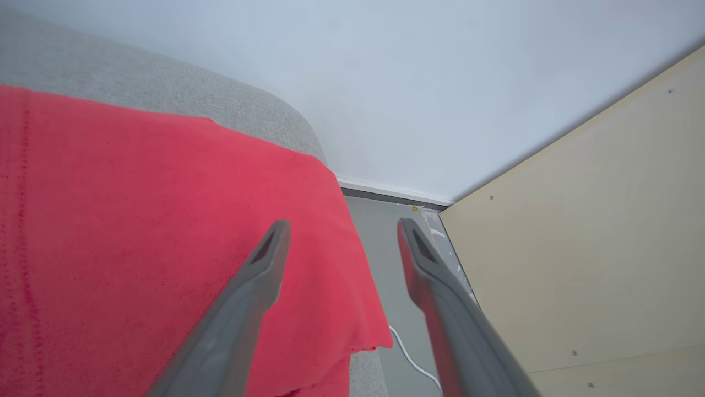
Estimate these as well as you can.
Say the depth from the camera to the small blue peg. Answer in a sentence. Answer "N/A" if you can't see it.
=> N/A
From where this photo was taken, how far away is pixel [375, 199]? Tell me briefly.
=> Somewhere near 85.4 centimetres.
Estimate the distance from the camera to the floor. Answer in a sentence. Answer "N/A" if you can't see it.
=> It's roughly 78.8 centimetres from the lens.
